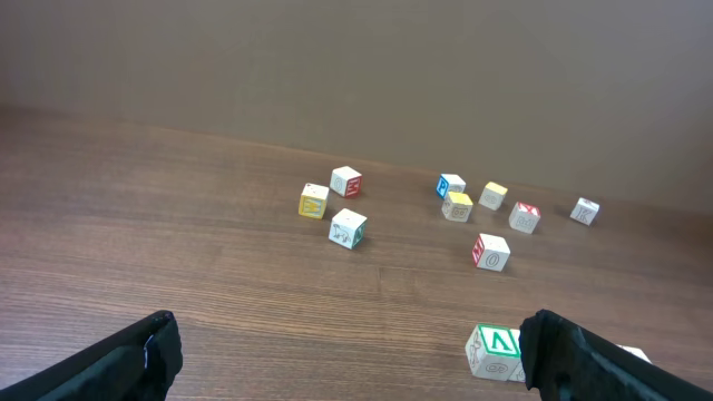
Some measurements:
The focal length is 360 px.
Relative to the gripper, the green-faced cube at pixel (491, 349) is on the right.
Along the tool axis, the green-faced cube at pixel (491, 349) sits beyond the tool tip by 13.1 cm.
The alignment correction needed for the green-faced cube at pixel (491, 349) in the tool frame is 10.5 cm to the right and 15.5 cm down.
